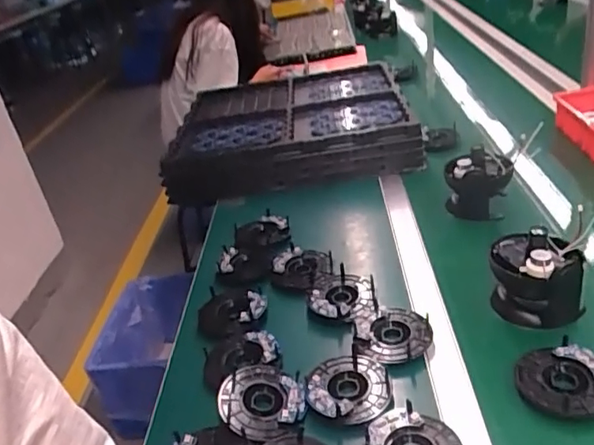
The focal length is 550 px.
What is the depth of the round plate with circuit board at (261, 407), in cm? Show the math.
Opposite edges: (216, 403), (305, 403)
Physical size ≈ 10.6 cm
Size in the image = 305 - 216 = 89 px
Depth = focal length * physical size / size in the image = 550 * 10.6 / 89 = 65.5 cm
